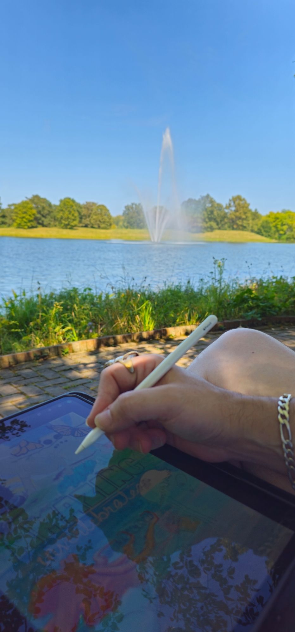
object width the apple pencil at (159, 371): 0.3 inches
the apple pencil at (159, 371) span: 6.0 inches
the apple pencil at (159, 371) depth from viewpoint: 13.4 inches
